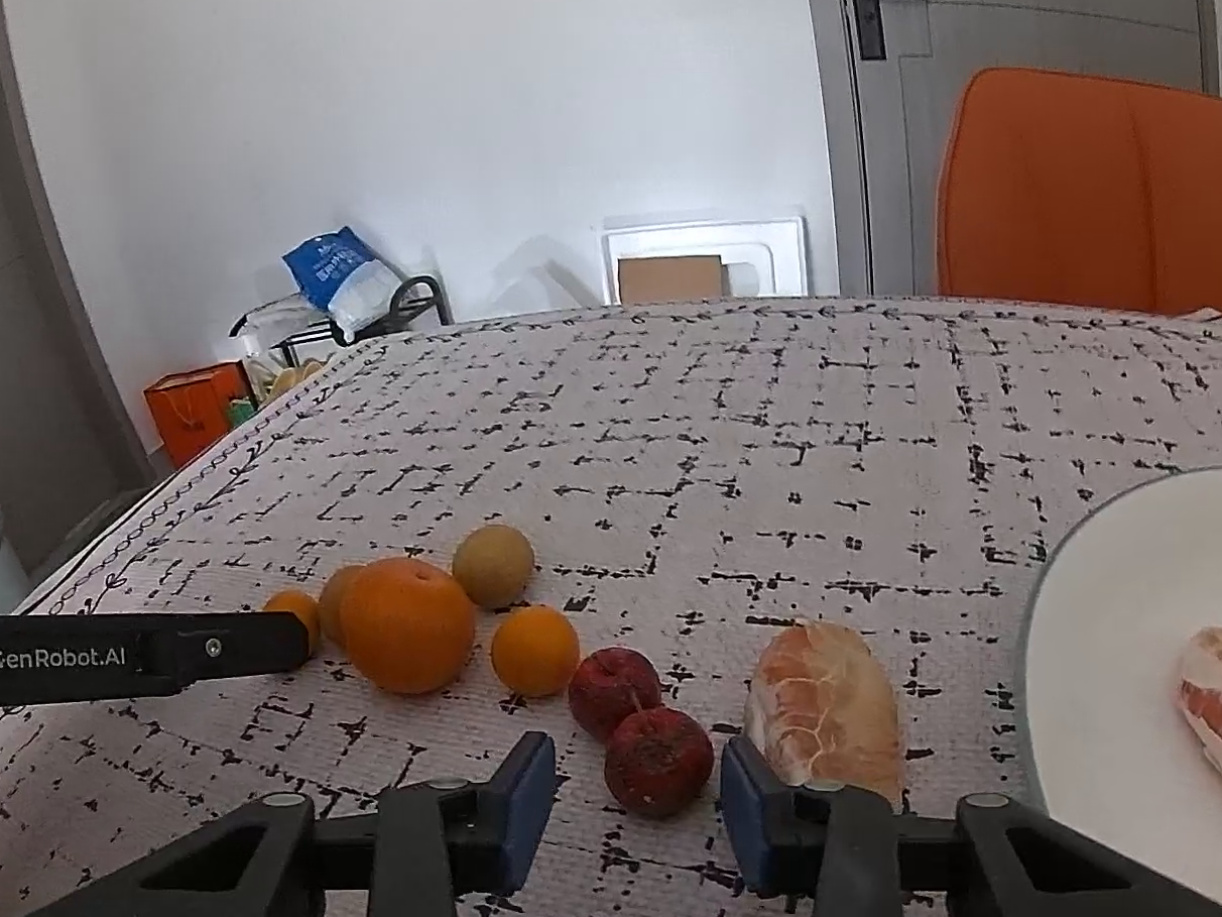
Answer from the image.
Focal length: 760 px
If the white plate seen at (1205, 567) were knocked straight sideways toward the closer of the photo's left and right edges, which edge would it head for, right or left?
right

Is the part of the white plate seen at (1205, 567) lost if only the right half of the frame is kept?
no

